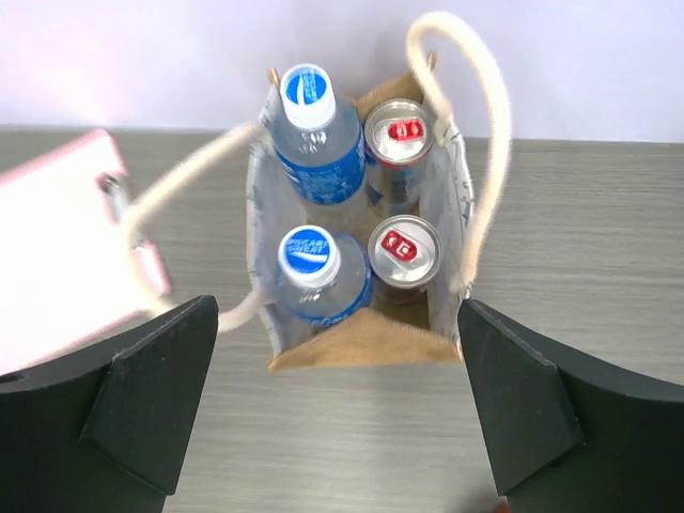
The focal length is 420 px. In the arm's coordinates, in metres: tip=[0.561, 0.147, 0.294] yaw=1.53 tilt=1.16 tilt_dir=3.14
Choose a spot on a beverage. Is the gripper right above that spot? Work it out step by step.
Beverage: pixel (324, 283)
Spot straight below the gripper: (354, 337)
Gap right in the image ≈ -0.014 m
Gap up in the image ≈ 0.025 m
Image right, in the arm's axes = (cos(yaw), sin(yaw)) = (cos(1.53), sin(1.53)) = (0.041, 0.999)
Image up, in the arm's axes = (-sin(yaw), cos(yaw)) = (-0.999, 0.041)
Move = gap right × image right + gap up × image up = -0.014 × (0.041, 0.999) + 0.025 × (-0.999, 0.041) = (-0.026, -0.013) m
Goal = tip + move = (0.561, 0.147) + (-0.026, -0.013) = (0.535, 0.134) m
Distance to move = √((-0.026)² + (-0.013)²) = 0.029 m
Lined up (within 0.02 m)? 0.029 ≥ 0.02, so no
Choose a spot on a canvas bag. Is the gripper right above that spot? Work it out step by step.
Canvas bag: pixel (371, 337)
Spot straight below the gripper: (354, 337)
Gap right in the image ≈ 0.010 m
Gap up in the image ≈ 0.001 m
Image right, in the arm's axes = (cos(yaw), sin(yaw)) = (cos(1.53), sin(1.53)) = (0.041, 0.999)
Image up, in the arm's axes = (-sin(yaw), cos(yaw)) = (-0.999, 0.041)
Move = gap right × image right + gap up × image up = 0.010 × (0.041, 0.999) + 0.001 × (-0.999, 0.041) = (-0.001, 0.010) m
Goal = tip + move = (0.561, 0.147) + (-0.001, 0.010) = (0.560, 0.157) m
Distance to move = √((-0.001)² + 0.010²) = 0.010 m
Lined up (within 0.02 m)? 0.010 < 0.02, so yes
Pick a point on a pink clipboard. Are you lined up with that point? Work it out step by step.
Pink clipboard: pixel (67, 283)
Spot straight below the gripper: (354, 337)
Gap right in the image ≈ -0.312 m
Gap up in the image ≈ 0.067 m
Image right, in the arm's axes = (cos(yaw), sin(yaw)) = (cos(1.53), sin(1.53)) = (0.041, 0.999)
Image up, in the arm's axes = (-sin(yaw), cos(yaw)) = (-0.999, 0.041)
Move = gap right × image right + gap up × image up = -0.312 × (0.041, 0.999) + 0.067 × (-0.999, 0.041) = (-0.080, -0.309) m
Goal = tip + move = (0.561, 0.147) + (-0.080, -0.309) = (0.481, -0.162) m
Distance to move = √((-0.080)² + (-0.309)²) = 0.319 m
Lined up (within 0.02 m)? 0.319 ≥ 0.02, so no
